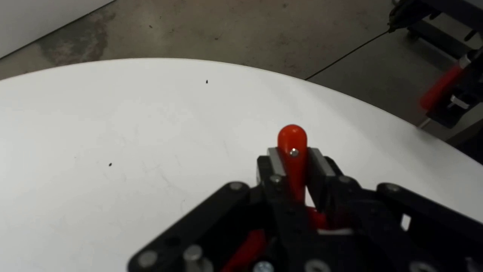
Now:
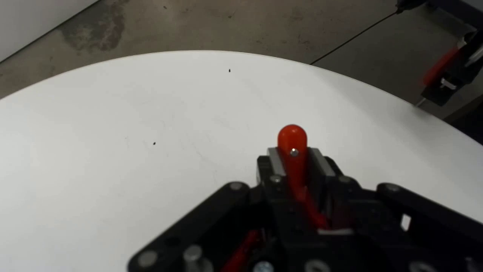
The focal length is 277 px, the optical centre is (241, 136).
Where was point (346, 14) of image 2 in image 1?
[332, 41]
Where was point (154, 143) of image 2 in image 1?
[110, 164]
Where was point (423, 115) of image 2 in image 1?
[428, 138]
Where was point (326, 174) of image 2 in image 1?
on the gripper
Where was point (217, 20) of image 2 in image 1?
[204, 41]
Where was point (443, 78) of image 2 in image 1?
[453, 95]
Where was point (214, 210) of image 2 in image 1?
on the gripper
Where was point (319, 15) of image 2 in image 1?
[305, 41]
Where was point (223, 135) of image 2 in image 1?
[195, 155]
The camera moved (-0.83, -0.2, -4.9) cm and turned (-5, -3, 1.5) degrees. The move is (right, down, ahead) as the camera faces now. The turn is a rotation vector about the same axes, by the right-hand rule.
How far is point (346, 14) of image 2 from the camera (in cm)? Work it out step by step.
In image 1: (332, 41)
Lens distortion: small
Without the rotation = (332, 41) rotated by (5, 3, -1.5) degrees = (349, 8)
Parallax in y = 8 - 14 = -6 px, too small to triangulate
Depth ≈ 125.0 cm
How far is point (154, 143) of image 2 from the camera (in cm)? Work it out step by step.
In image 1: (110, 164)
Lens distortion: small
Without the rotation = (110, 164) rotated by (5, 3, -1.5) degrees = (128, 143)
Parallax in x = 128 - 154 = -26 px
Pixels from centre = 128 - 241 = -113 px
Depth = (focal length × move right - pixels from centre × move ahead) / parallax = (277 × (-0.83) - (-113) × (-4.9)) / (-26) = (-229.91 - 553.7) / (-26) = -783.61 / (-26) = 30.1 cm
